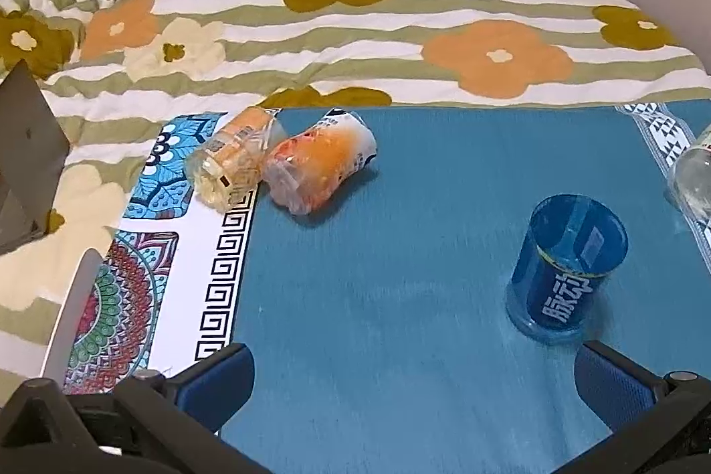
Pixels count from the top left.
- How long is the blue cup at its longest point?
- 103 mm
- Seen from the camera, which is farther off, the blue cup or the flowered quilt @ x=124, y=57?
- the flowered quilt
- please estimate depth for the teal cloth
- 327 mm
